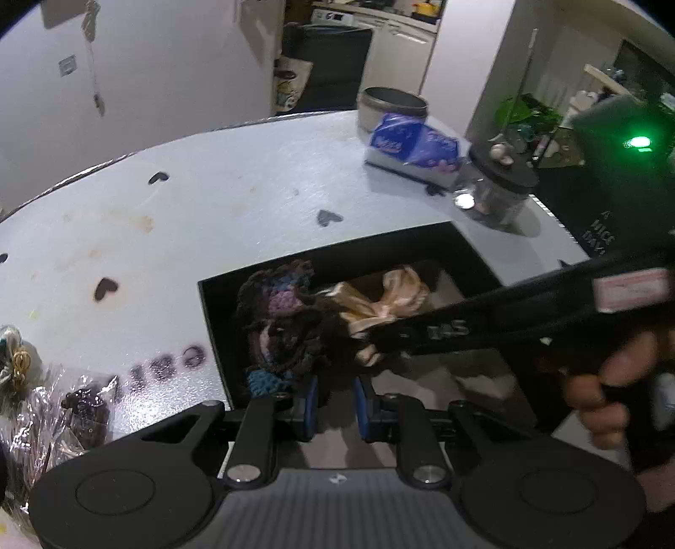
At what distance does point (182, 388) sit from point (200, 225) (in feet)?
0.562

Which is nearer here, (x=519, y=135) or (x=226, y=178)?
(x=226, y=178)

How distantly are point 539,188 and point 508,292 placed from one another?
5.307 feet

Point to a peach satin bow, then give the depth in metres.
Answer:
[403, 297], 0.233 metres

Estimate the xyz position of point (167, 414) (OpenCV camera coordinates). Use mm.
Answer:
(-122, 76, 194)

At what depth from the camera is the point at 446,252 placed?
0.831 ft

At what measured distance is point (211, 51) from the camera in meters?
0.675

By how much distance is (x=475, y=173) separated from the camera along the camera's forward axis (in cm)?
32.4

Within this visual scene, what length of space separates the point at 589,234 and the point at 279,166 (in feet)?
4.788

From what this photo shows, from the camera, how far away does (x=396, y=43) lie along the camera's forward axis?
1491 mm

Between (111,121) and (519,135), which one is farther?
(519,135)

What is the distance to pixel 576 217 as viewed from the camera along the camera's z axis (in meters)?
1.130

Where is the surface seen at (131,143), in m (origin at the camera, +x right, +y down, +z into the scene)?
(-0.679, -0.547, 0.772)

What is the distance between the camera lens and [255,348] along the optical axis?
167mm

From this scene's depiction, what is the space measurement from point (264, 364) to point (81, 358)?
0.181m

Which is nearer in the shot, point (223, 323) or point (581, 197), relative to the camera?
point (223, 323)

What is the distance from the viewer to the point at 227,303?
184 mm

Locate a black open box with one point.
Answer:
(210, 304)

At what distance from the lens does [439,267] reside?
0.270 m
